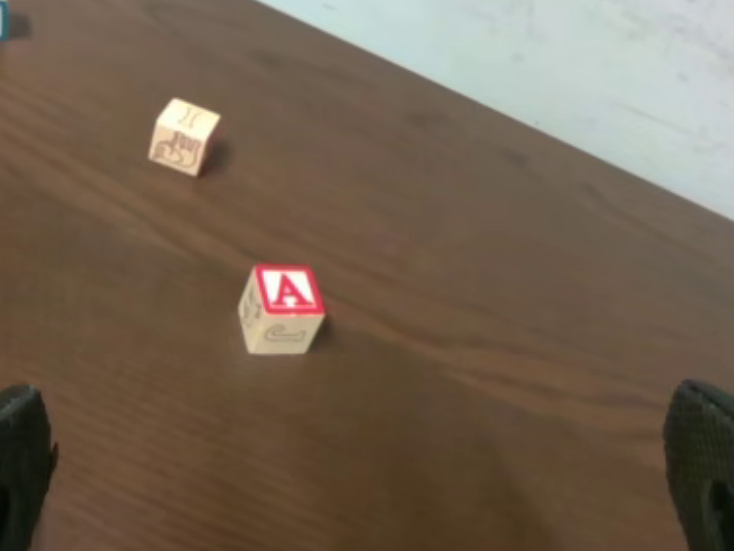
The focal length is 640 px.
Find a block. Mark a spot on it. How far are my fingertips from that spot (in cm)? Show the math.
Where the fingertips would meet: pixel (345, 435), depth ≈ 9.5 cm
Block: pixel (282, 301), depth ≈ 28.7 cm
Forward = object depth - fingertip depth = 28.7 - 9.5 = 19.2 cm
Right of the fingertips ≈ -2.9 cm
Down from the fingertips ≈ 1.0 cm
Straight-line distance = √(forward² + right² + down²) = √(19.2² + (-2.9)² + 1.0²) = 19.4 cm
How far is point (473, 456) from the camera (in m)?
0.297
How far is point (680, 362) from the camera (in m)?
0.413
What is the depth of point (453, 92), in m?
0.609
